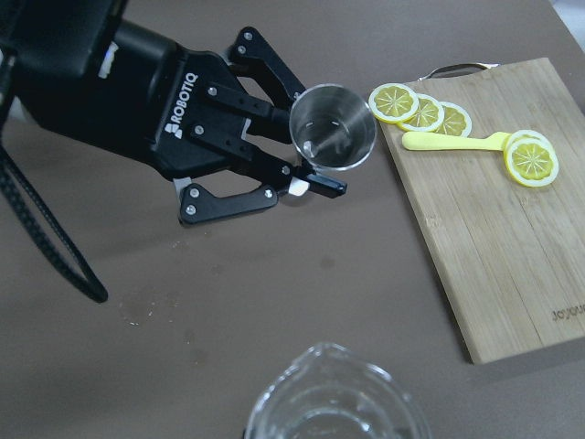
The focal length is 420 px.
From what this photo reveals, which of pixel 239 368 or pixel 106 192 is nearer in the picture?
pixel 239 368

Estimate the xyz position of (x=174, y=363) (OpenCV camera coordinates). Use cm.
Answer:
(-11.3, 13.7, 39.8)

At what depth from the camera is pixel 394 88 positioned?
50.8 centimetres

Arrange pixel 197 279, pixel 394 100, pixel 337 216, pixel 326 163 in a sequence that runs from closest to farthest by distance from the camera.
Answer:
pixel 326 163 → pixel 197 279 → pixel 337 216 → pixel 394 100

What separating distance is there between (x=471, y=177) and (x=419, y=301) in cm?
15.1

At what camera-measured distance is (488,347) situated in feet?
1.290

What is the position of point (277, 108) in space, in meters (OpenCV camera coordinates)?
(-0.010, -0.068, 0.262)

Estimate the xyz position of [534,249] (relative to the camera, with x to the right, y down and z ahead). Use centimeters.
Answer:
(24.7, 3.2, 43.3)

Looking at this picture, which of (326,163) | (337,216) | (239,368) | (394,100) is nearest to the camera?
(326,163)

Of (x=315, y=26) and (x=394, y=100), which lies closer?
(x=394, y=100)

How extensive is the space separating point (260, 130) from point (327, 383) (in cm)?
25.0

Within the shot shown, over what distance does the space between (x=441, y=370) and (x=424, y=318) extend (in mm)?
50

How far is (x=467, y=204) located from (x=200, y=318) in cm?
30.3

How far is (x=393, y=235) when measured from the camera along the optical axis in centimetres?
45.6

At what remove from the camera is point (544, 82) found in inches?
20.61

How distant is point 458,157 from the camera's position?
0.477 metres

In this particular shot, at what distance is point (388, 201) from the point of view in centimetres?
47.2

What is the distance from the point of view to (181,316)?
1.366ft

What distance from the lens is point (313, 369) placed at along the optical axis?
0.397m

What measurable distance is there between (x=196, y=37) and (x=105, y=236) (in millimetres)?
297

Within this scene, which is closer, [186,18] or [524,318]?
[524,318]

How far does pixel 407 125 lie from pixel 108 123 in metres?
0.348

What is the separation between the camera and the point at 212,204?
0.246 m
